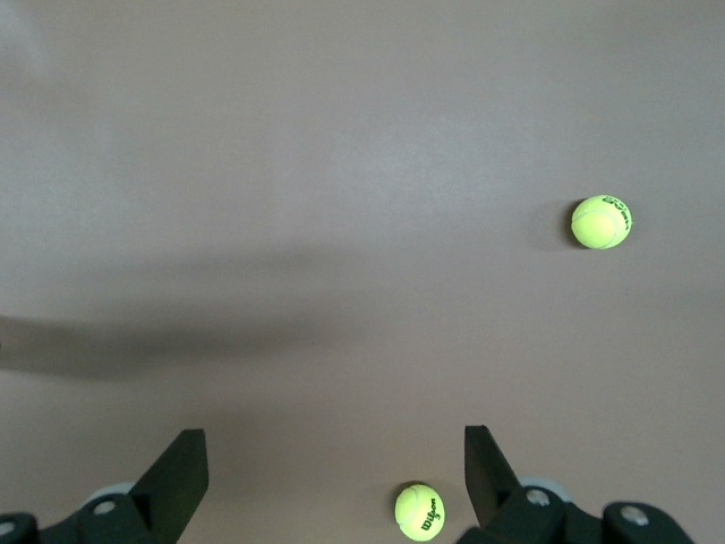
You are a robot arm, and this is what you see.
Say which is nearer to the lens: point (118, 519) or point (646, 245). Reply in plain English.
Between point (646, 245) and point (118, 519), the nearer to the camera turns out to be point (118, 519).
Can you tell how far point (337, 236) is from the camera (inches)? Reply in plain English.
From where the picture was taken, point (337, 236) is about 22.4 inches away.
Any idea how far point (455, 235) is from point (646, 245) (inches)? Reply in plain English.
The real-world distance between point (455, 235) and point (646, 245) is approximately 10.0 inches.
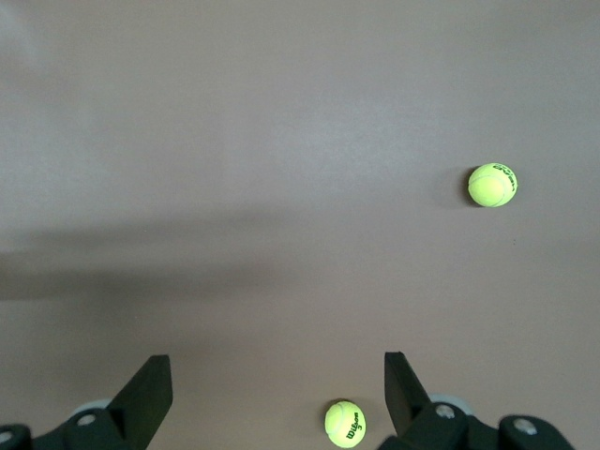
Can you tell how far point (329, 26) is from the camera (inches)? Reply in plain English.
From where the picture was taken, point (329, 26) is about 21.2 inches away.
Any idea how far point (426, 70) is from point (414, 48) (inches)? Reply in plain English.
The real-world distance between point (426, 70) and point (414, 48) is approximately 1.5 inches.
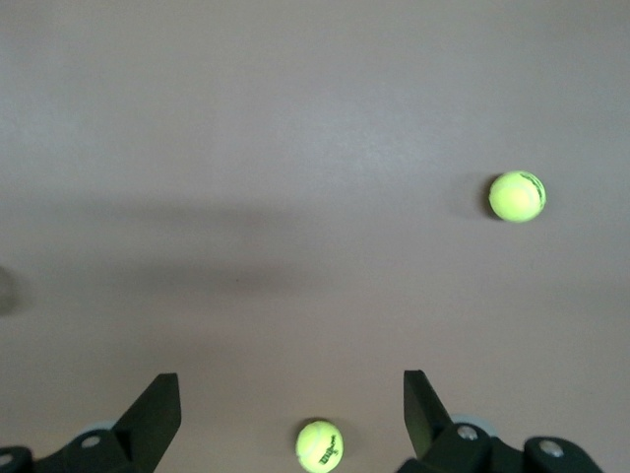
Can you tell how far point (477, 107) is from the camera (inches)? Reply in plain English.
From where the picture was taken, point (477, 107) is about 20.0 inches away.
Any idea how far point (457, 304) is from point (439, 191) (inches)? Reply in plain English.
The real-world distance between point (457, 304) and point (439, 191) is approximately 6.6 inches.
